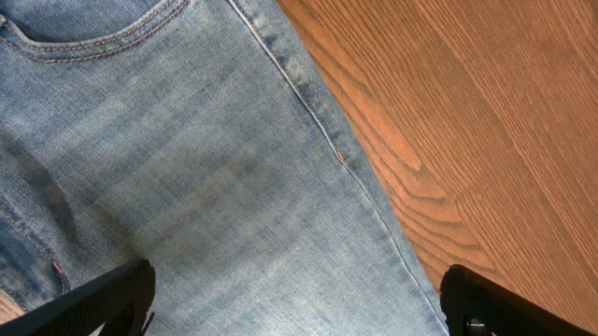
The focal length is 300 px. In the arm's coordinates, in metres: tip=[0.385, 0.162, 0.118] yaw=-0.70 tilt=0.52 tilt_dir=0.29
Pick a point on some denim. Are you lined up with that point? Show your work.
Denim: pixel (183, 161)
Spot straight below the gripper: (248, 213)
Error right in the image ≈ -0.040 m
Error up in the image ≈ 0.034 m
Image right, in the arm's axes = (cos(yaw), sin(yaw)) = (cos(-0.70), sin(-0.70)) = (0.765, -0.644)
Image up, in the arm's axes = (-sin(yaw), cos(yaw)) = (0.644, 0.765)
Move = error right * image right + error up * image up = -0.040 * (0.765, -0.644) + 0.034 * (0.644, 0.765) = (-0.009, 0.052) m
New position = tip + move = (0.385, 0.162) + (-0.009, 0.052) = (0.376, 0.214) m
Distance to move = sqrt((-0.009)^2 + 0.052^2) = 0.053 m
Lined up (within 0.02 m)? 0.053 >= 0.02, so no
